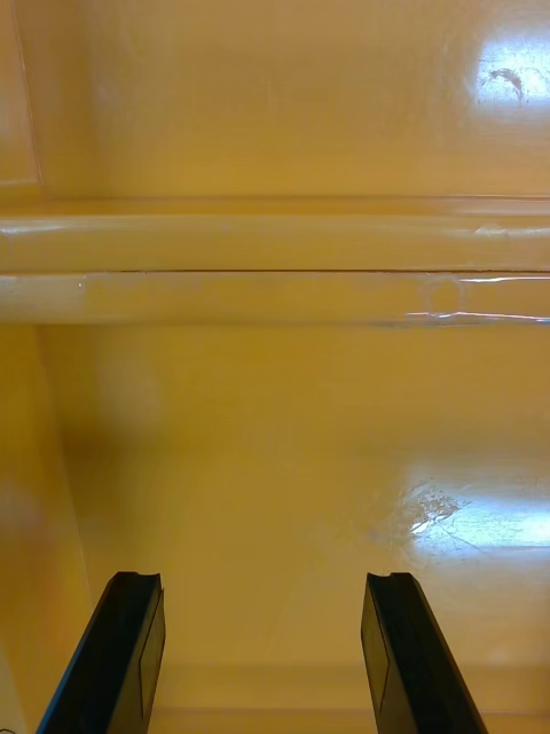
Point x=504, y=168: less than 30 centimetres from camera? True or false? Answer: True
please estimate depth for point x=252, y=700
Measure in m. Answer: About 0.28 metres.
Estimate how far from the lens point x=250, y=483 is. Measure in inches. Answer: Roughly 9 inches from the viewpoint.
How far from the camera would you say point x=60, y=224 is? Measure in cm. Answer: About 12 centimetres.
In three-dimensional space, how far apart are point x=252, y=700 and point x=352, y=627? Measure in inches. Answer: About 3 inches apart.
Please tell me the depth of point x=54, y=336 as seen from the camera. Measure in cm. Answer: 20 centimetres from the camera.
